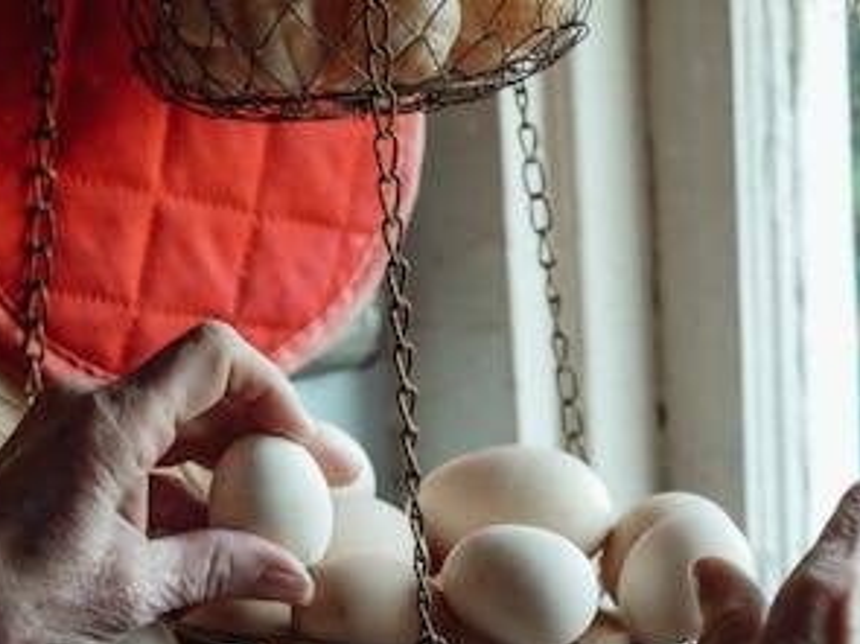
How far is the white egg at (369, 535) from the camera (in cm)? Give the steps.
Endpoints: (327, 550), (414, 550)
True span ≈ 4.0 cm
Apparent span = 414 - 327 = 87 px
Focal length ≈ 2160 px
Distance from the camera = focal length · true span / apparent span = 2160 · 4.0 / 87 = 99.3 cm
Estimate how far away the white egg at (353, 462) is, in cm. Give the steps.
Endpoints: (322, 419), (341, 499)
True span ≈ 3.9 cm
Apparent span = √((341 - 322)² + (499 - 419)²) = 82 px
Distance from the camera = focal length · true span / apparent span = 2160 · 3.9 / 82 = 102.7 cm
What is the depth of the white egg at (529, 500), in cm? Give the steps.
Endpoints: (421, 506), (610, 496)
True span ≈ 8.7 cm
Apparent span = √((610 - 421)² + (506 - 496)²) = 189 px
Distance from the camera = focal length · true span / apparent span = 2160 · 8.7 / 189 = 99.4 cm
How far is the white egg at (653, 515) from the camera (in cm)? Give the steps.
Endpoints: (604, 586), (712, 500)
True span ≈ 6.3 cm
Apparent span = √((712 - 604)² + (586 - 500)²) = 138 px
Distance from the camera = focal length · true span / apparent span = 2160 · 6.3 / 138 = 98.6 cm
